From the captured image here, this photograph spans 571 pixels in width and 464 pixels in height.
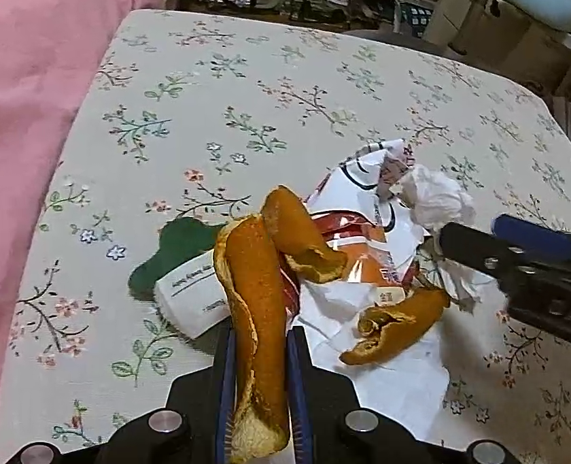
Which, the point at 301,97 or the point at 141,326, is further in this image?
the point at 301,97

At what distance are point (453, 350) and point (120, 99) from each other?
269 millimetres

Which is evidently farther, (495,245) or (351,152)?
(351,152)

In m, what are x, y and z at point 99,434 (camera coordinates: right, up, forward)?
(-0.076, -0.084, 0.147)

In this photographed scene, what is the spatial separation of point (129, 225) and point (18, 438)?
0.404ft

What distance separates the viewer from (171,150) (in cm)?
25.3

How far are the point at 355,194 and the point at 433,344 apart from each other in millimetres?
93

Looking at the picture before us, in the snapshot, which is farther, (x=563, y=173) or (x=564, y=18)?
(x=564, y=18)

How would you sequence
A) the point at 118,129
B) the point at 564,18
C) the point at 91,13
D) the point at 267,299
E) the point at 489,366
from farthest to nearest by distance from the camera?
the point at 564,18 > the point at 91,13 > the point at 118,129 > the point at 489,366 > the point at 267,299

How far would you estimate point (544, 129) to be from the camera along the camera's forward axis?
40.8 cm

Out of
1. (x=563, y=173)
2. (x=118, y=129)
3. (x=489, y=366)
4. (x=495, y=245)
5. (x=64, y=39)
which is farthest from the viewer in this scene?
(x=563, y=173)

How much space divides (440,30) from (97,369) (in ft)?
4.584

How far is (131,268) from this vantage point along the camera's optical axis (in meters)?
0.198

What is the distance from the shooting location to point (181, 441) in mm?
73

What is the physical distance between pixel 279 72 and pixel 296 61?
28mm

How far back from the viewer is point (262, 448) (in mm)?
107

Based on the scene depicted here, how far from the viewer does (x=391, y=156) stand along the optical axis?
0.233m

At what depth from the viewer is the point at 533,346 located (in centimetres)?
23.0

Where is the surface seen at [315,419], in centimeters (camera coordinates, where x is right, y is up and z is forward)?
(0.7, -3.9, 8.1)

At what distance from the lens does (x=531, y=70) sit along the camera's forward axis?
35.38 inches

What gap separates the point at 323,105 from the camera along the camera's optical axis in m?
0.321

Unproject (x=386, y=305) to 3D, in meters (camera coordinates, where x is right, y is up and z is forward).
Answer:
(0.046, -0.033, 0.186)

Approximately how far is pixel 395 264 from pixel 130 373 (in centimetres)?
15.6
